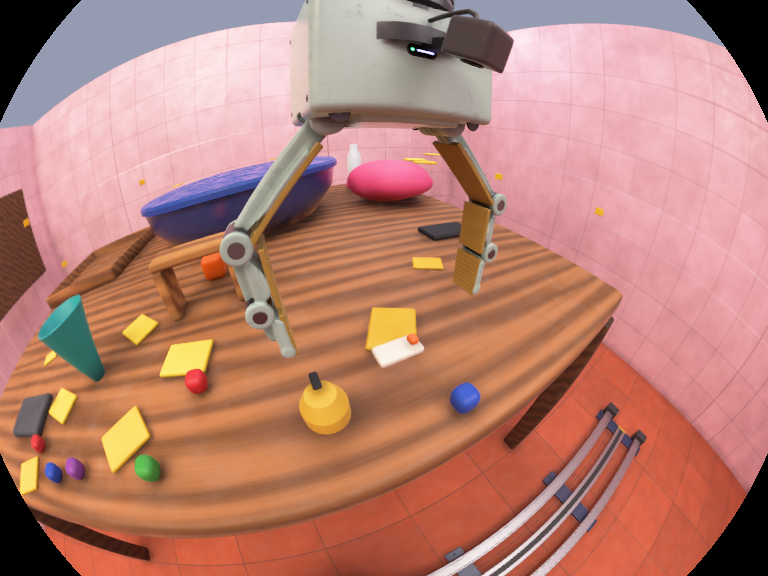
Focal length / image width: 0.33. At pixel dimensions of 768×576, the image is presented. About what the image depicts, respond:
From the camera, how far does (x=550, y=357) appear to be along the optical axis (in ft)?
0.93

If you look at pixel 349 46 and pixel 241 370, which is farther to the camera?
pixel 241 370

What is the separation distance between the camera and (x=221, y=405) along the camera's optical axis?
8.95 inches

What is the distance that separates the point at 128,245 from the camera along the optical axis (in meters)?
0.74

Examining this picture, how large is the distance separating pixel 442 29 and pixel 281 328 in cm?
21.9

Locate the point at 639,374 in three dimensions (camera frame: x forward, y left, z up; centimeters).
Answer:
(88.5, -153.2, -51.9)

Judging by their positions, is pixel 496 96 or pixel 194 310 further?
pixel 496 96

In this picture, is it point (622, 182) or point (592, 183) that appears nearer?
point (622, 182)

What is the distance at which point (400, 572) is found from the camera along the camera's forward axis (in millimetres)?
404

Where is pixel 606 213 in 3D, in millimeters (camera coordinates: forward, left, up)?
(972, -1239, 415)

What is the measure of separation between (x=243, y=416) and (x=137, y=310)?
1.394 feet

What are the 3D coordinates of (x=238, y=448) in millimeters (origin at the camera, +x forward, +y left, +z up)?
(188, 146, -162)

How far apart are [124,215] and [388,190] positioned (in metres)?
1.83

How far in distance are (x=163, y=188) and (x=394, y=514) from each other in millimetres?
2103

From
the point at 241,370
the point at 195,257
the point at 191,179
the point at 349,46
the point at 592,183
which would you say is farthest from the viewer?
the point at 191,179

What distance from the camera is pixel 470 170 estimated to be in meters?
0.17

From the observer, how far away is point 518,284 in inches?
17.08

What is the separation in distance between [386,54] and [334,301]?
1.146 ft

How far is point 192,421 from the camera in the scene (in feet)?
0.66

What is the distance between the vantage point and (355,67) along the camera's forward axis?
0.09 meters

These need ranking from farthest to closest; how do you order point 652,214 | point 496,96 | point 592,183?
point 496,96, point 592,183, point 652,214

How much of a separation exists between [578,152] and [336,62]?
1.62 meters

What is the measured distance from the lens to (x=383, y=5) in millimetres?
68
